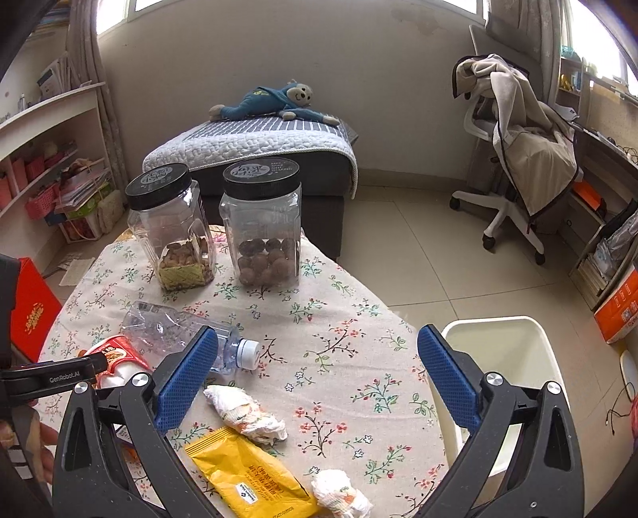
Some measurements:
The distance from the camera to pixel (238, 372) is 243 millimeters.
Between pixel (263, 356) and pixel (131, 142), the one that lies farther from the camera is pixel (131, 142).
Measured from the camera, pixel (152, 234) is 255 millimeters away.
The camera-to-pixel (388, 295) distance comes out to 679 millimeters.
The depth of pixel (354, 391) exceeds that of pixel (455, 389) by 161 millimeters.
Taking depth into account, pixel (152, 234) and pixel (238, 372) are 196 millimeters apart.
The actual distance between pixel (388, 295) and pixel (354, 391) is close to 476 millimeters.
